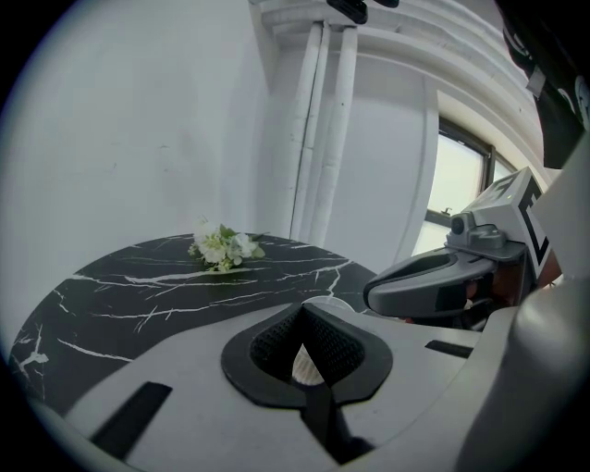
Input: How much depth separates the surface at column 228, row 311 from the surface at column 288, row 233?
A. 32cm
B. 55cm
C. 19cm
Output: B
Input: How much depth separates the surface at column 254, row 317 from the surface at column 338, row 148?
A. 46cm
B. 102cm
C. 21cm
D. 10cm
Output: A
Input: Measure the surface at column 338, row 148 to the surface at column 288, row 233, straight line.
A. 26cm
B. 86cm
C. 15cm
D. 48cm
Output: D
